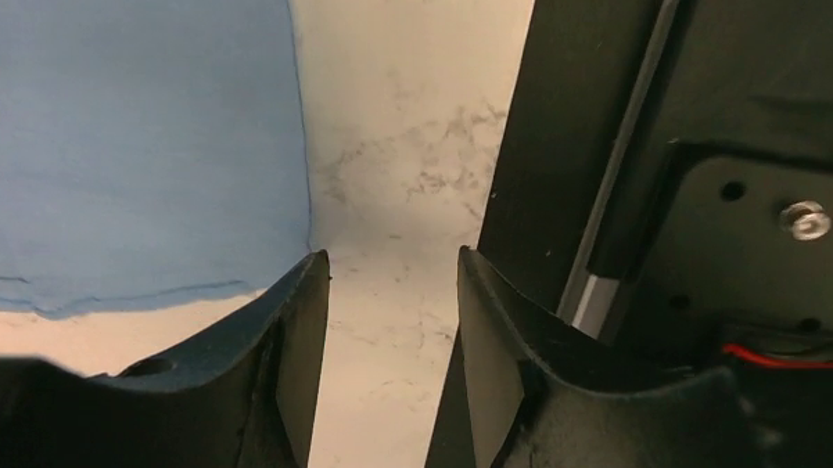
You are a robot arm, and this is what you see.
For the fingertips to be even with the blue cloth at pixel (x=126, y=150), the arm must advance 4.5 centimeters.
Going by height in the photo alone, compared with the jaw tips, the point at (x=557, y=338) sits lower.
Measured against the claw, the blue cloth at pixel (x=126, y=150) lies left.
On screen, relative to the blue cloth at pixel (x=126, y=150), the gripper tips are lower.
